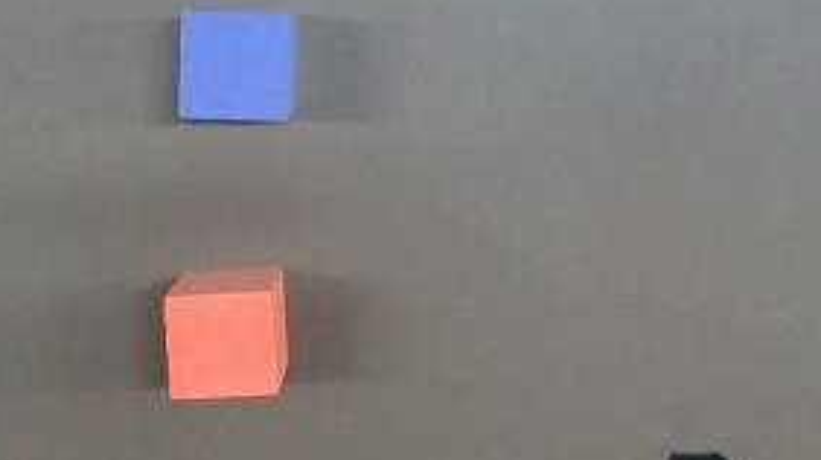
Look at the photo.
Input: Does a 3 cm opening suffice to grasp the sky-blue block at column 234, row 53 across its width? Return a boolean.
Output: False
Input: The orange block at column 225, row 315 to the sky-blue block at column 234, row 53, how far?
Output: 150 mm.
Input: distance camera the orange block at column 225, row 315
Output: 644 mm.
